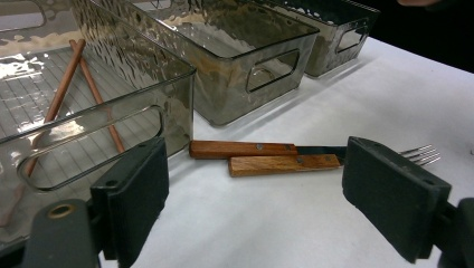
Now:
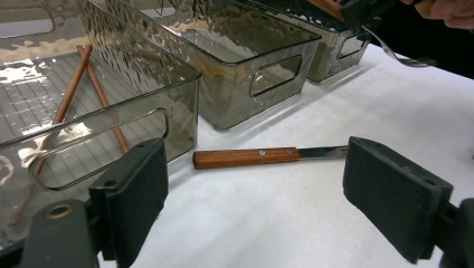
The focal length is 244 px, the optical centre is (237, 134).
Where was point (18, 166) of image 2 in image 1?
[8, 166]
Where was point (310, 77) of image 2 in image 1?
[307, 72]
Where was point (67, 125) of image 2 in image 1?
[60, 123]
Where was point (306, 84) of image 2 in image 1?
[304, 78]
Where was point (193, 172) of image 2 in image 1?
[189, 169]
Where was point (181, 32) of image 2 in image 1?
[177, 26]
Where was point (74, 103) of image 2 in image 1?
[67, 100]
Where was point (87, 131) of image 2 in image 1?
[80, 128]
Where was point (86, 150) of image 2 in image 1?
[80, 148]
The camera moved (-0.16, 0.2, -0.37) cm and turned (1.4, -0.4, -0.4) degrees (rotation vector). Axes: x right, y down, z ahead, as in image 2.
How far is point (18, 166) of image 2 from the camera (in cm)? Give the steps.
In image 1: (8, 166)
Lens distortion: small
Corrected for the turn = (8, 166) rotated by (-1.4, 0.4, 0.4) degrees = (10, 170)
Parallax in x = 10 - 18 = -8 px, too small to triangulate
Depth by eye ≈ 12.2 cm
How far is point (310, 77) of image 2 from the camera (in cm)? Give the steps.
In image 1: (307, 72)
Lens distortion: small
Corrected for the turn = (307, 72) rotated by (-1.4, 0.4, 0.4) degrees = (309, 79)
Parallax in y = 79 - 77 = 2 px, too small to triangulate
Depth by eye ≈ 35.7 cm
